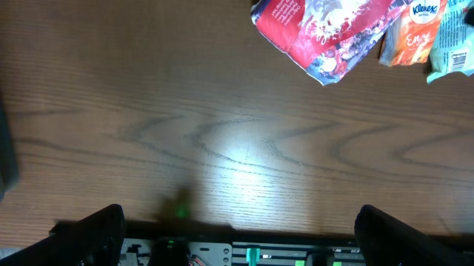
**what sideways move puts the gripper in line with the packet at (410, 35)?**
19 centimetres to the right

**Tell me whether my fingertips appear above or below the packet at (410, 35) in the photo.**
below

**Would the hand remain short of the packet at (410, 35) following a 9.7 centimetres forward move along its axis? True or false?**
true

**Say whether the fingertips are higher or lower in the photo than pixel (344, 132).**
lower

